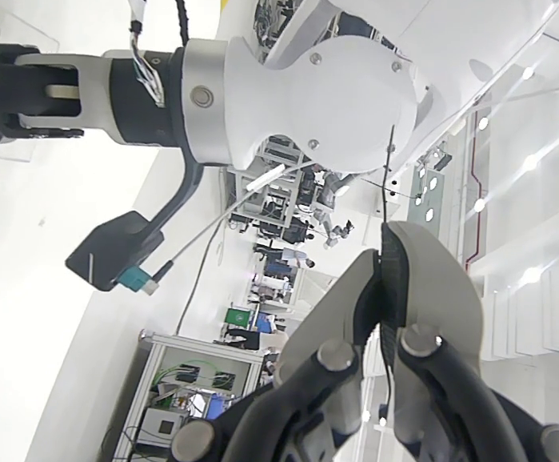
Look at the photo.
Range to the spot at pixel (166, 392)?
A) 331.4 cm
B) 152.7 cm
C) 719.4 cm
A) 331.4 cm
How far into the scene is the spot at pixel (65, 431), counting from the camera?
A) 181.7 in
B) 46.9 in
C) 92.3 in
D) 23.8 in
C) 92.3 in
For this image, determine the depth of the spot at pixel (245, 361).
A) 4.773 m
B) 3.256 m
B) 3.256 m
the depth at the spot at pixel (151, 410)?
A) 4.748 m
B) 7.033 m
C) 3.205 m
C) 3.205 m
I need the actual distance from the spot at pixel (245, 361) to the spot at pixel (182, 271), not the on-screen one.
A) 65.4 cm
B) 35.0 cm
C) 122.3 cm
C) 122.3 cm
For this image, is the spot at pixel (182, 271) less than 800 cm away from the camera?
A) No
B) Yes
B) Yes
